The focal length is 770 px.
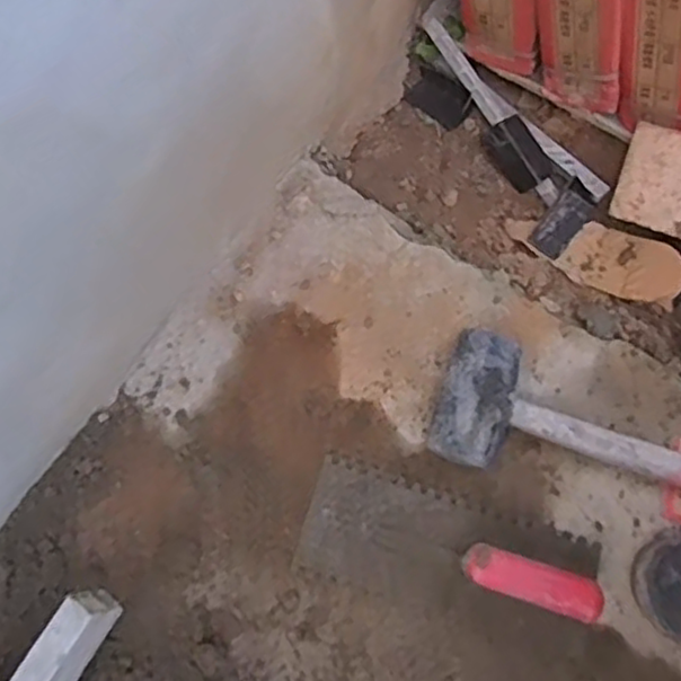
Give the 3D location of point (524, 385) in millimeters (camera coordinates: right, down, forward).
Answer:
(191, 40, 810)

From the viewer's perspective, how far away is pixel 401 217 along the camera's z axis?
2.906ft

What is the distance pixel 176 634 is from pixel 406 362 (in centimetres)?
31.8

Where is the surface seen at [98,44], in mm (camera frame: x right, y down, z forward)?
(-144, -176, 438)

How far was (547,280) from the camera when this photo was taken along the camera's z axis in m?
0.855

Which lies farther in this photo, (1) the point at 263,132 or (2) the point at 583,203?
(2) the point at 583,203

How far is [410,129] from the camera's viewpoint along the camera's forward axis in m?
0.941

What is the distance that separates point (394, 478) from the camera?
776 millimetres

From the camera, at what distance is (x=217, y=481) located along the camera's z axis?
30.41 inches

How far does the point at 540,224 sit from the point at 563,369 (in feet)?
0.550

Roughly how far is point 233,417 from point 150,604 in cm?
17.3

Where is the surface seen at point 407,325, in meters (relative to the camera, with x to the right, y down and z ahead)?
(0.071, -0.021, 0.817)

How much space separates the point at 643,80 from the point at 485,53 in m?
0.197

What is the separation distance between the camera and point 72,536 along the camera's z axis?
29.73 inches

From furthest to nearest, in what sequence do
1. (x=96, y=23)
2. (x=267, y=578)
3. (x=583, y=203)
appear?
(x=583, y=203), (x=267, y=578), (x=96, y=23)

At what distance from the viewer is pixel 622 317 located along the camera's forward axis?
855 millimetres

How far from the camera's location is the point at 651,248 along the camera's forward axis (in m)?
0.852

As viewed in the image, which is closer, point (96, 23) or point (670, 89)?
point (96, 23)

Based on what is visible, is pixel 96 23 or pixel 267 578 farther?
pixel 267 578

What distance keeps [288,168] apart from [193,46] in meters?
0.316

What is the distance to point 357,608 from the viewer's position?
29.75 inches

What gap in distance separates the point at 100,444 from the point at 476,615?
14.95 inches

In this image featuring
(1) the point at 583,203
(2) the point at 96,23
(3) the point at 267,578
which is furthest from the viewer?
(1) the point at 583,203
